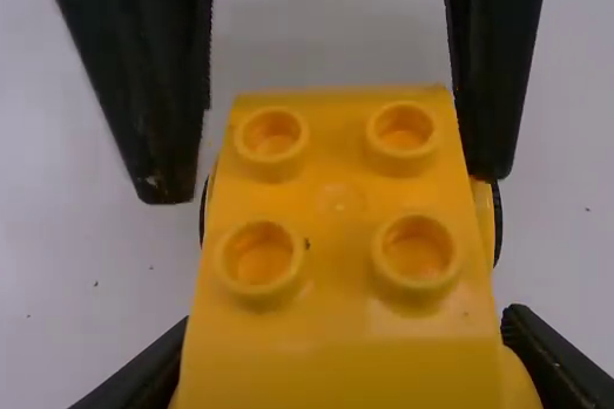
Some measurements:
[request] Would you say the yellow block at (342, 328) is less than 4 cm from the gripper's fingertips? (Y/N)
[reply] N.
